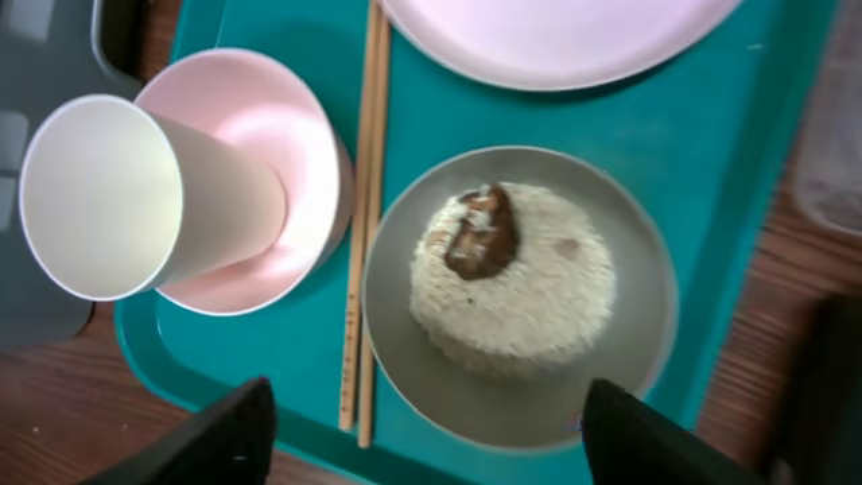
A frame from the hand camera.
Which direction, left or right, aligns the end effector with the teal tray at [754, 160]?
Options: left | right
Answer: right
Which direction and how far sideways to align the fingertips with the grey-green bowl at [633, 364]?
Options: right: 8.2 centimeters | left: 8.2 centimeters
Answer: right: 8.2 centimeters
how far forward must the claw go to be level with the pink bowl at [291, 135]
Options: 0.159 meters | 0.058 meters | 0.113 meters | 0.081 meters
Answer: 0.159 meters
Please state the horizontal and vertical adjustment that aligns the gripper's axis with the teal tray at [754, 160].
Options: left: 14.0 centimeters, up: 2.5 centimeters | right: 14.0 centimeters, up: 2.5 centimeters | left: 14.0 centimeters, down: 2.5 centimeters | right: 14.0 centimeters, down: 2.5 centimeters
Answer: right: 14.0 centimeters, up: 2.5 centimeters
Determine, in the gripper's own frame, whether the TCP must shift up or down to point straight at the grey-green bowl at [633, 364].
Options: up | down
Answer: down
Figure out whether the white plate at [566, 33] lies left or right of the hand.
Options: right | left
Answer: right
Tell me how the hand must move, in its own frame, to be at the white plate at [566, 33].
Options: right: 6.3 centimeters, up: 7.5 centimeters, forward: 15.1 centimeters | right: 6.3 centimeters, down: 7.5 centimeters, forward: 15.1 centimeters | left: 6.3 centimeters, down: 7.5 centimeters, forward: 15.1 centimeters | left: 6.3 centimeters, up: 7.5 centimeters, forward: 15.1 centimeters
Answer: right: 6.3 centimeters, up: 7.5 centimeters, forward: 15.1 centimeters
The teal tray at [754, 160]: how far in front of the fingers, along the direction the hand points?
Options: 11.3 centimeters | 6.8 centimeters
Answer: 11.3 centimeters
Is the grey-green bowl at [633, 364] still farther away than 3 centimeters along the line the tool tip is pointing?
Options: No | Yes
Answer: Yes
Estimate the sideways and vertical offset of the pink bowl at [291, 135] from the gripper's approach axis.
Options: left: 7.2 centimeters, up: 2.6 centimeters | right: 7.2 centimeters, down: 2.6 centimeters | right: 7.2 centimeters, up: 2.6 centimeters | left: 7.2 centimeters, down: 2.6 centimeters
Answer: left: 7.2 centimeters, up: 2.6 centimeters
